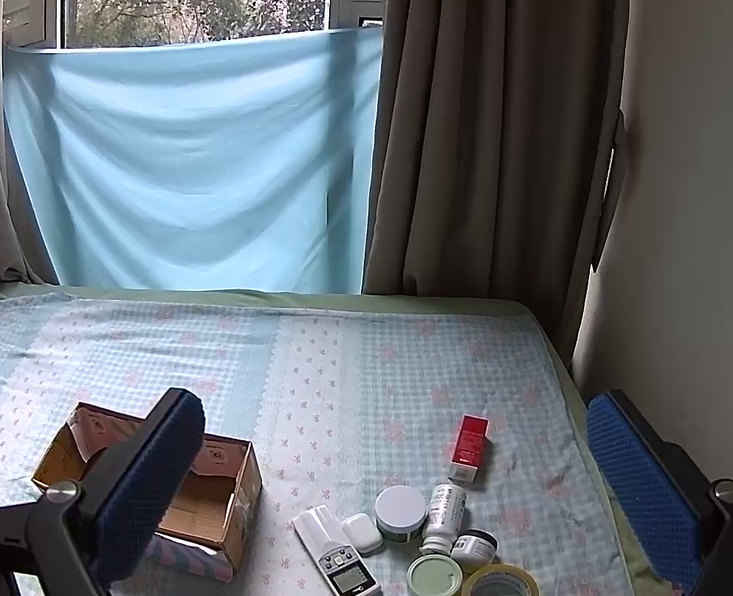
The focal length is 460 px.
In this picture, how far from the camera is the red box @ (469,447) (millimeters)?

roughly 670 mm

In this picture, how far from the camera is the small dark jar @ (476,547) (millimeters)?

roughly 512 mm

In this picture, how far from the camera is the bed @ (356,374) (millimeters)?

roughly 873 mm

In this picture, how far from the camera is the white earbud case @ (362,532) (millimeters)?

roughly 575 mm

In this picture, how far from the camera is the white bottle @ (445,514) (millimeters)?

roughly 564 mm

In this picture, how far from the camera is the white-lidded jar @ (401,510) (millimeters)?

roughly 567 mm

